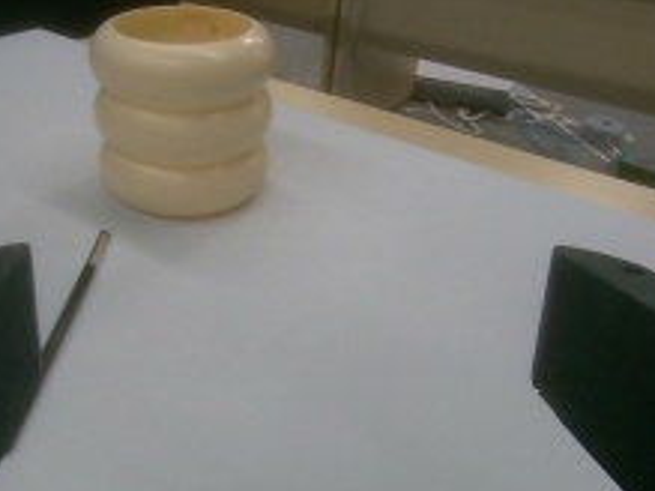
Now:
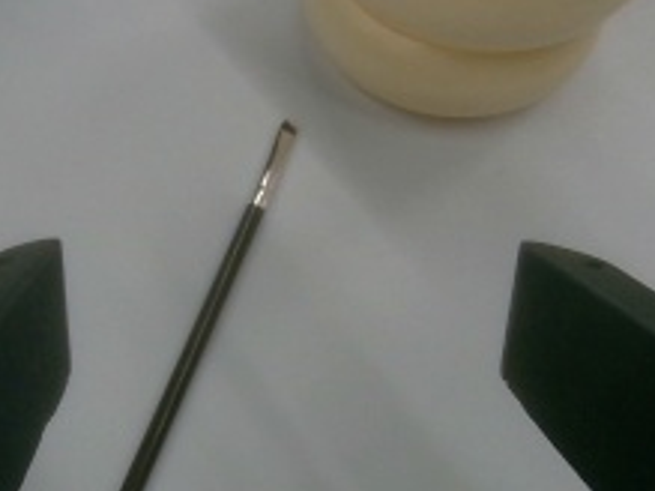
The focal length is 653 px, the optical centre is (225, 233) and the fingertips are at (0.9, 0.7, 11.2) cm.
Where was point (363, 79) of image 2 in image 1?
[145, 203]
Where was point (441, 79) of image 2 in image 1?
[187, 187]
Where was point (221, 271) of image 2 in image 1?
[69, 301]
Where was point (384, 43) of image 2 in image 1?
[150, 174]
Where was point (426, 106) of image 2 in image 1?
[185, 209]
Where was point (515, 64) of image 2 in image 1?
[225, 171]
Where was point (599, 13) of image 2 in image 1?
[256, 131]
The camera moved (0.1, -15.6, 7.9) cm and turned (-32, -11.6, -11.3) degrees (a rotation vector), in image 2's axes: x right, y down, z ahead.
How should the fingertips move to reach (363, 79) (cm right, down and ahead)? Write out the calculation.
Same point in image 1: (145, 203)
Lens distortion: small
Corrected for the turn = (145, 203) rotated by (32, 11.6, 11.3) degrees = (329, -221)
Disparity in y = -221 - 79 = -300 px
Pixels from centre = -221 - 233 = -454 px
Depth = (focal length · move down - pixels from centre · move ahead) / disparity = (653 · (-15.6) - (-454) · 7.9) / (-300) = (-10186.8 - (-3586.6)) / (-300) = -6600.2 / (-300) = 22.0 cm
Right of the camera = (x - centre x) · depth / focal length = (363 - 225) · 22.0 / 653 = 4.6 cm
Down from the camera = (y - centre y) · depth / focal length = (79 - 233) · 22.0 / 653 = -5.2 cm
Offset = (right, down, depth) - fingertips = (4.6, -5.2, 22.0) - (0.9, 0.7, 11.2) = (3.7, -5.9, 10.8) cm
If I closed now, would that point be between the fingertips? no
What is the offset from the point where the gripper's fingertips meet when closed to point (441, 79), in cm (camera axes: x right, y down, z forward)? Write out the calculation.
Same point in image 1: (187, 187)
Lens distortion: small
Corrected for the turn = (187, 187) rotated by (32, 11.6, 11.3) degrees = (385, -238)
Disparity in y = -238 - 79 = -317 px
Pixels from centre = -238 - 233 = -471 px
Depth = (focal length · move down - pixels from centre · move ahead) / disparity = (653 · (-15.6) - (-471) · 7.9) / (-317) = (-10186.8 - (-3720.9)) / (-317) = -6465.9 / (-317) = 20.4 cm
Right of the camera = (x - centre x) · depth / focal length = (441 - 225) · 20.4 / 653 = 6.7 cm
Down from the camera = (y - centre y) · depth / focal length = (79 - 233) · 20.4 / 653 = -4.8 cm
Offset = (right, down, depth) - fingertips = (6.7, -4.8, 20.4) - (0.9, 0.7, 11.2) = (5.8, -5.5, 9.2) cm
If I closed now, would that point be between the fingertips? no
